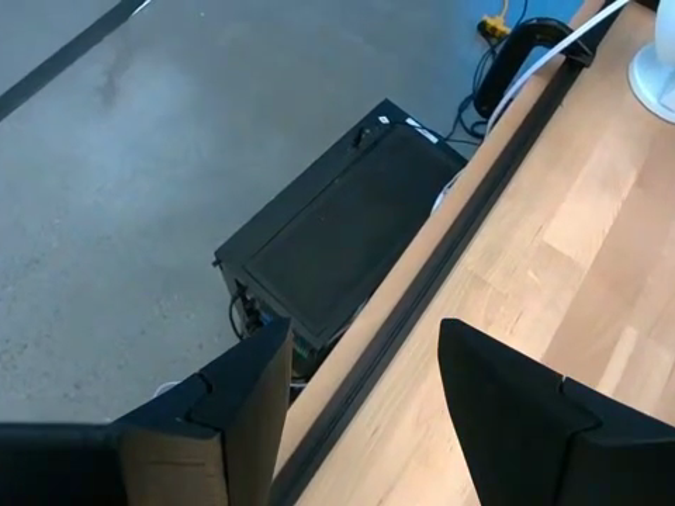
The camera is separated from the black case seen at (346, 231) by seventy-eight centimetres.
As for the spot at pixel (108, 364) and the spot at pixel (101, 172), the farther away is the spot at pixel (101, 172).
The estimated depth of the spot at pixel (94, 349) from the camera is one hundred twelve centimetres.
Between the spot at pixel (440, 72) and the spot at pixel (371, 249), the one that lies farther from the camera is the spot at pixel (440, 72).
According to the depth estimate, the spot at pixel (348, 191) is eighty-one centimetres from the camera.
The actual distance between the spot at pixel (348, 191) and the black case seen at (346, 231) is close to eight centimetres.
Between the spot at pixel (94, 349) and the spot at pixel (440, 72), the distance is one hundred thirty-eight centimetres.
